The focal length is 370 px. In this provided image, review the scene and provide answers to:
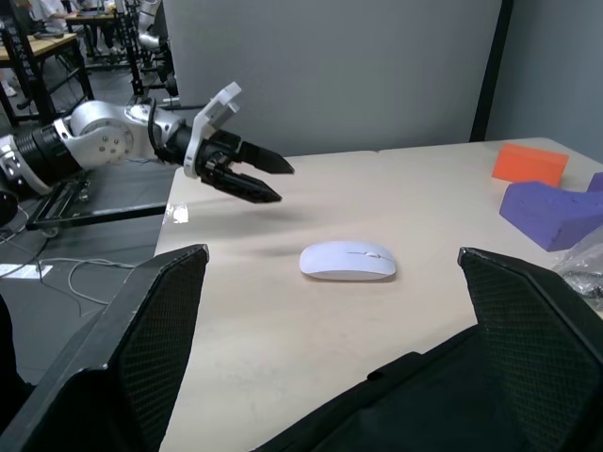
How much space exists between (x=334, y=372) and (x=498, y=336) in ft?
0.819

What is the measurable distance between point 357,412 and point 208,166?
291mm

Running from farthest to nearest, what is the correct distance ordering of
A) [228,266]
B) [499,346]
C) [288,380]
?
[228,266] → [288,380] → [499,346]

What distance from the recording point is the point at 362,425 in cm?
23.7

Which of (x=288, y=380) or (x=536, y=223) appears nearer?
(x=288, y=380)

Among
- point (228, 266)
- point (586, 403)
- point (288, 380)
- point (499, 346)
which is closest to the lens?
point (586, 403)

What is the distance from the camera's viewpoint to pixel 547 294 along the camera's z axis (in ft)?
0.231

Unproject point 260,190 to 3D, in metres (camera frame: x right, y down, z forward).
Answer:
(-0.047, -0.039, 0.430)

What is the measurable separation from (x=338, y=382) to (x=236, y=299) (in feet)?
0.445

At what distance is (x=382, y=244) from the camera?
46.0 centimetres

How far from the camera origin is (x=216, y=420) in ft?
0.908

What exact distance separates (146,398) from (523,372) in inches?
2.90

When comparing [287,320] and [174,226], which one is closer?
[287,320]

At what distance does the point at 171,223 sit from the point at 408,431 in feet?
1.237

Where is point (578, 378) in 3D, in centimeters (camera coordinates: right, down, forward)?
(4.6, 2.6, 6.1)

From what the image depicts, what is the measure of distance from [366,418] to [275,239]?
0.860ft

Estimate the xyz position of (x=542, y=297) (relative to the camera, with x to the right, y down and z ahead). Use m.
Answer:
(0.046, 0.014, 0.070)

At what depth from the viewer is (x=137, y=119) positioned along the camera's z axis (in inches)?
16.29

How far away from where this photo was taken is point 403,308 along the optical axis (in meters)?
0.372

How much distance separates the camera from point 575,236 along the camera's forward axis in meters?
0.448

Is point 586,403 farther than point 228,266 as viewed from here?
No

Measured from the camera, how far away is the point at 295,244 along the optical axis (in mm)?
461

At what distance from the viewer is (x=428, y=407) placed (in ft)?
0.820
